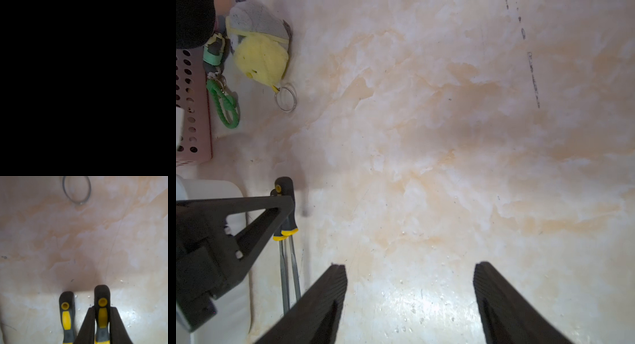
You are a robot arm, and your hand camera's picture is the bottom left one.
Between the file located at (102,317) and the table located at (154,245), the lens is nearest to the file.
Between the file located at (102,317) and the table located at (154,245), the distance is 10.0cm.
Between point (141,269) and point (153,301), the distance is 4.7cm.
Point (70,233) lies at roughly 11.3cm from the camera.
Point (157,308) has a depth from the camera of 11.4cm.
